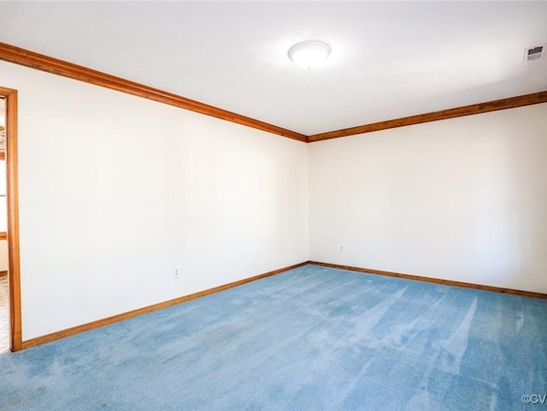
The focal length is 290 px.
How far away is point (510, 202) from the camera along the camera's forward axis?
3.89 m

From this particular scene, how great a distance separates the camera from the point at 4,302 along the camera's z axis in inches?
151

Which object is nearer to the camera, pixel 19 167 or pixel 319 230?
pixel 19 167

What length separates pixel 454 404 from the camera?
1786 mm

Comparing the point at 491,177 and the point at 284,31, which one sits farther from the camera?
the point at 491,177

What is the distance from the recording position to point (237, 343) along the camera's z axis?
2610 millimetres

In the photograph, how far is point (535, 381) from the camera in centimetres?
199

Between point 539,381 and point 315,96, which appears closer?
point 539,381

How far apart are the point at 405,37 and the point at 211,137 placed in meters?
2.67

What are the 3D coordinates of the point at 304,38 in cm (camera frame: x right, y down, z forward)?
(25, -135, 237)

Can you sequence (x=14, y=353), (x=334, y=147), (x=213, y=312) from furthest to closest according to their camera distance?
(x=334, y=147)
(x=213, y=312)
(x=14, y=353)

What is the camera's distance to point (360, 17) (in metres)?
2.11

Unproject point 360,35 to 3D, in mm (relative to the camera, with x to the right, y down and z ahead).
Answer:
(689, -1354, 2321)

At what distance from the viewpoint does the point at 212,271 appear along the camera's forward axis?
4142mm

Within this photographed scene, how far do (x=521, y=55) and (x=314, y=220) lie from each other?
3.92m

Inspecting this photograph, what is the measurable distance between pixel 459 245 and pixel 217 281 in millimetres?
3568

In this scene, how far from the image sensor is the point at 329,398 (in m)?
1.87

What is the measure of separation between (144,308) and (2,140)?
13.0ft

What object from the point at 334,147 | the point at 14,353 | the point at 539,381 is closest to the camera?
the point at 539,381

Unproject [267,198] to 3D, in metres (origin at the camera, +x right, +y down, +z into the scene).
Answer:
(-0.10, -0.12, 5.11)

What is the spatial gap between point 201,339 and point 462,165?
4173 mm

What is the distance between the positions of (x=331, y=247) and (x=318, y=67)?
3.59 meters

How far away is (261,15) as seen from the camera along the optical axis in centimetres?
208
